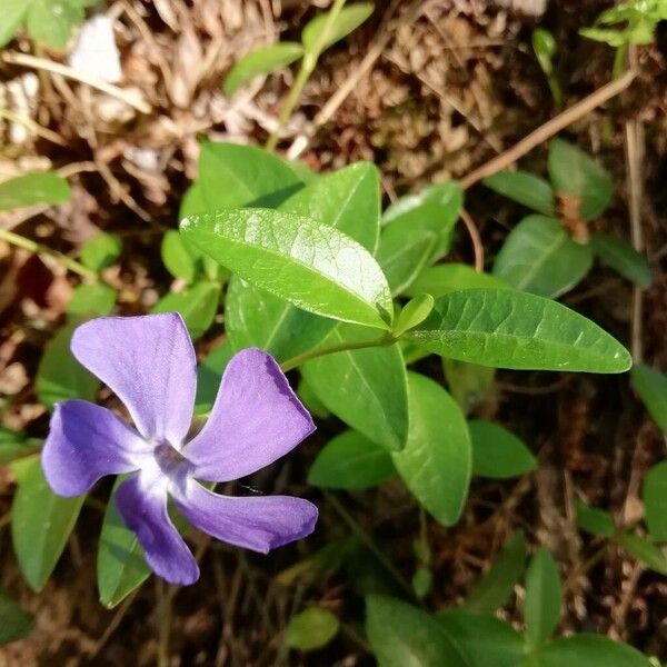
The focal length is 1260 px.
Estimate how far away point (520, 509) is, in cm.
21.1
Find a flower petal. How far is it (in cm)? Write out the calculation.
Position in the image: (247, 517)
Endpoints: (176, 506), (314, 527)
Size in the image = sqrt((314 - 176)^2 + (527 - 506)^2) = 140 px
Real size: about 1.4 cm
Distance = focal length * real size / size in the image = 1260 * 1.4 / 140 = 12.6 cm
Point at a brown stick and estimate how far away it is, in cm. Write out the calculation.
Position in the image: (549, 129)
Endpoints: (463, 187), (636, 73)
Size in the image = sqrt((636 - 463)^2 + (187 - 73)^2) = 207 px
Real size: about 3.4 cm
Distance = focal length * real size / size in the image = 1260 * 3.4 / 207 = 20.7 cm
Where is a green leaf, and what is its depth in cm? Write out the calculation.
Position in the image: (518, 334)
Endpoints: (411, 329), (627, 351)
Size in the image = sqrt((627 - 411)^2 + (351 - 329)^2) = 217 px
Real size: about 2.2 cm
Distance = focal length * real size / size in the image = 1260 * 2.2 / 217 = 12.8 cm
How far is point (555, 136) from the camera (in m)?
0.212
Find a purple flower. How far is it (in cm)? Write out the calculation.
Position in the image: (162, 445)
Endpoints: (71, 347), (305, 536)
Size in the image = sqrt((305 - 71)^2 + (536 - 347)^2) = 301 px
Real size: about 3.1 cm
Distance = focal length * real size / size in the image = 1260 * 3.1 / 301 = 13.0 cm
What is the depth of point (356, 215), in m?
0.159
